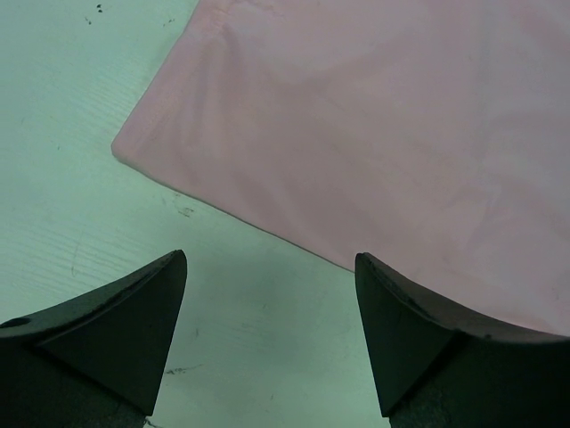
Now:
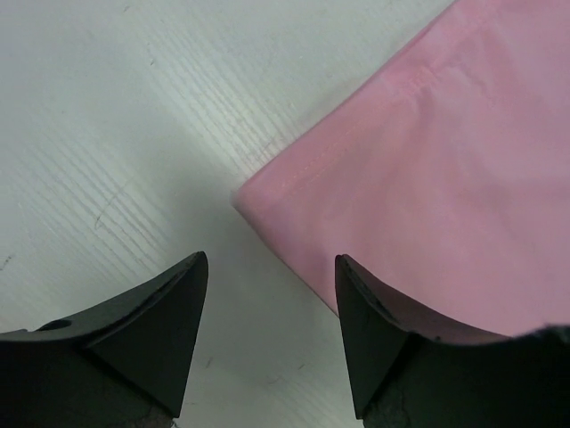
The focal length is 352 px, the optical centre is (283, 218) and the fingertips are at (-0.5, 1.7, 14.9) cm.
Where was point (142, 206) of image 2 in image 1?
[99, 247]
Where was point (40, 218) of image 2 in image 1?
[32, 286]
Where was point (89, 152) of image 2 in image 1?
[44, 227]
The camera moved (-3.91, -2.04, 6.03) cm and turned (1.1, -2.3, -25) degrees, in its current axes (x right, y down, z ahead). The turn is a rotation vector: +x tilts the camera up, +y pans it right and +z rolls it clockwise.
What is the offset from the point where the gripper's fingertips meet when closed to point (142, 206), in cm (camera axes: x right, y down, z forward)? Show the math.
Same point in image 1: (99, 247)
Lens distortion: small
Without the rotation = (99, 247) rotated by (-1.1, 2.3, 25) degrees = (120, 177)
Shift in y = 177 - 206 = -29 px
Pixels from centre = 177 - 218 = -41 px
Depth = (focal length * move down - pixels from centre * move ahead) / shift = (352 * (-2.04) - (-41) * 6.03) / (-29) = (-718.08 - (-247.23)) / (-29) = -470.85 / (-29) = 16.2 cm
Right of the camera = (x - centre x) * depth / focal length = (142 - 283) * 16.2 / 352 = -6.5 cm
Down from the camera = (y - centre y) * depth / focal length = (206 - 218) * 16.2 / 352 = -0.6 cm
Offset = (right, down, depth) - fingertips = (-6.5, -0.6, 16.2) - (-0.5, 1.7, 14.9) = (-6.0, -2.3, 1.3) cm
Is that point where the fingertips would close? no
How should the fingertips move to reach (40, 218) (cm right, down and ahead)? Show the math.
Same point in image 1: (32, 286)
Lens distortion: small
Without the rotation = (32, 286) rotated by (-1.1, 2.3, 25) degrees = (46, 184)
Shift in y = 184 - 218 = -34 px
Pixels from centre = 184 - 218 = -34 px
Depth = (focal length * move down - pixels from centre * move ahead) / shift = (352 * (-2.04) - (-34) * 6.03) / (-34) = (-718.08 - (-205.02)) / (-34) = -513.06 / (-34) = 15.1 cm
Right of the camera ~ -10.6 cm
Down from the camera ~ 0.0 cm
Offset = (right, down, depth) - fingertips = (-10.6, 0.0, 15.1) - (-0.5, 1.7, 14.9) = (-10.1, -1.7, 0.2) cm
Is that point where the fingertips would close? no
